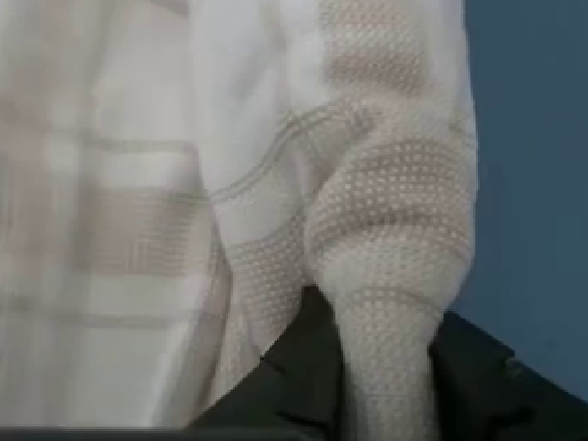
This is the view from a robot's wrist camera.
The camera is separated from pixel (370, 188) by 8.9 centimeters.
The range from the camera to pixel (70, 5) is 13.2 centimeters.
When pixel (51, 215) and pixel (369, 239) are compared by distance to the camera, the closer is pixel (369, 239).
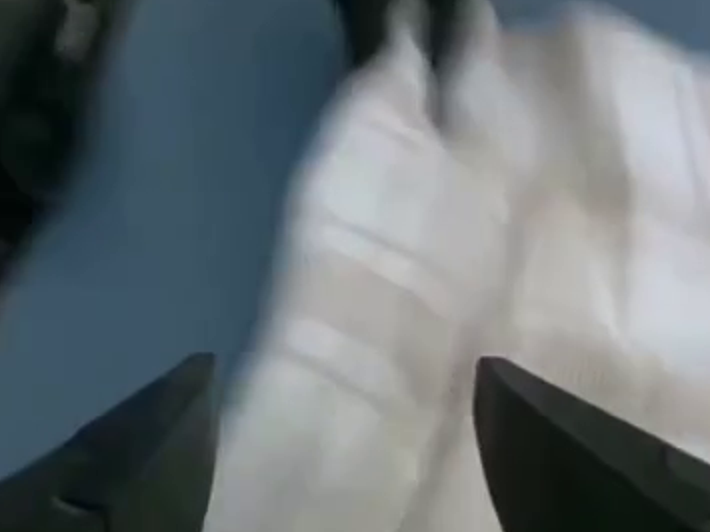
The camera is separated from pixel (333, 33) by 25.9 centimeters.
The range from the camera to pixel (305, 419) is 16.5 centimeters.
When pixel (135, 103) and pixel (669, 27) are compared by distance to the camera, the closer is pixel (135, 103).
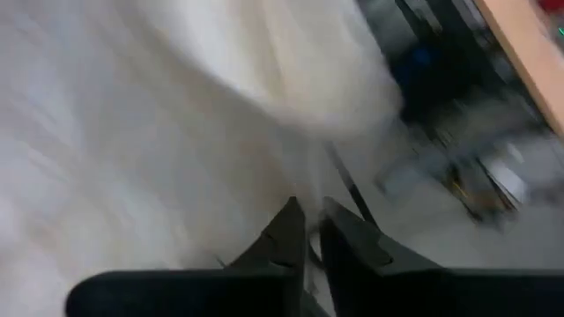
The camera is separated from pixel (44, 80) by 25.7 centimeters.
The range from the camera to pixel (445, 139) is 215.3 centimeters.
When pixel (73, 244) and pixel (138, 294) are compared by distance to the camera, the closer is pixel (138, 294).
